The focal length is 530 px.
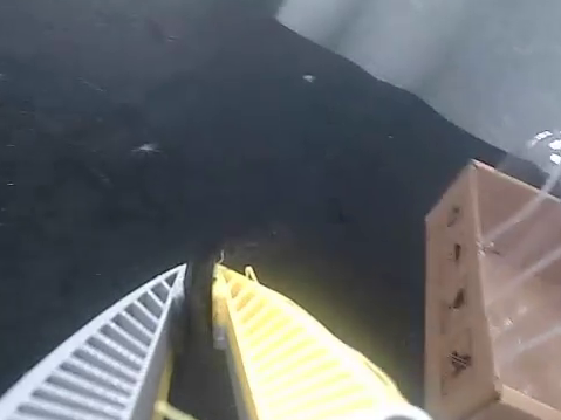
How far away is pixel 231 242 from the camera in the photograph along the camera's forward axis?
25.5 centimetres

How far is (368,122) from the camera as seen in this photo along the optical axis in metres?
0.367

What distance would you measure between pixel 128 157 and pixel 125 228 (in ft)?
0.145

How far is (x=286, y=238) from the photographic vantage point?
0.271 m

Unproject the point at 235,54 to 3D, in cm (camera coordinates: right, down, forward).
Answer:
(-3.0, -10.6, 35.7)

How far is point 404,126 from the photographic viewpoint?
1.258ft

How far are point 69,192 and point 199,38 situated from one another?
0.165 meters

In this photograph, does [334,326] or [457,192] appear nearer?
[334,326]

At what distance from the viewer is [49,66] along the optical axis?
28.0 cm

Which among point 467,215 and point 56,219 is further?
point 467,215

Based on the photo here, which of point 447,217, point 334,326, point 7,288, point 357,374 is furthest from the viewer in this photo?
point 447,217

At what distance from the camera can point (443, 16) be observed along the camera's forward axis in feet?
1.979

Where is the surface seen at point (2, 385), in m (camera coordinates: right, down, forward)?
(-0.094, 0.059, 0.178)

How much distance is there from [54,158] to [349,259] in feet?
0.506

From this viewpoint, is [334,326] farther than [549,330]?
No

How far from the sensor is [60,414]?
0.278ft

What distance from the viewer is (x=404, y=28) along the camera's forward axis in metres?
0.621

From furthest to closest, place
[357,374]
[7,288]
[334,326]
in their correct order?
[334,326] → [7,288] → [357,374]

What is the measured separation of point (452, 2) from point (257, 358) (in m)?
0.584

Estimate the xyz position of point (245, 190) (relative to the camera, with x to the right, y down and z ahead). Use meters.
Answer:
(-0.019, -0.011, 0.280)

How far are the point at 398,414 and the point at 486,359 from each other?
146mm

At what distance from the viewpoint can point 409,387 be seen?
0.245 metres

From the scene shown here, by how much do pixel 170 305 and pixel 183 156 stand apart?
169 millimetres
